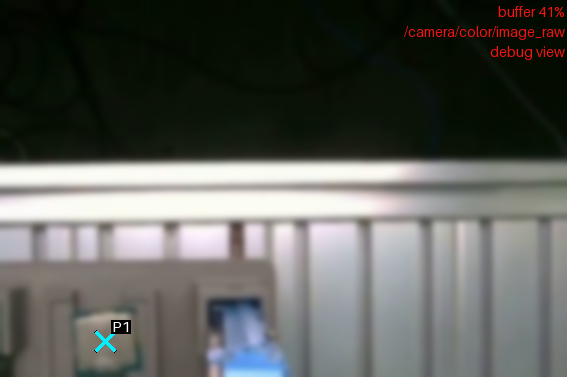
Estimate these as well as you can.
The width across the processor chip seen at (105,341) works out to 3.6 cm.
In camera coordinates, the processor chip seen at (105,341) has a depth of 26.9 cm.
